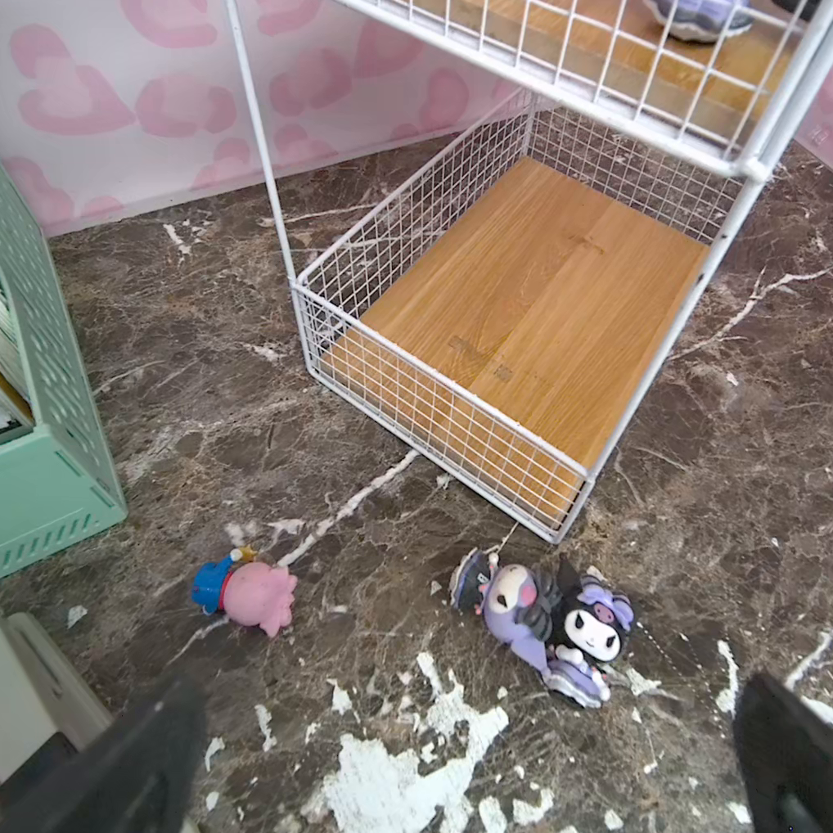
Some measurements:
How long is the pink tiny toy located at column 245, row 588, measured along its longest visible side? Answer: roughly 5.0 cm
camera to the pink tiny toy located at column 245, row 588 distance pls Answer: roughly 28.0 cm
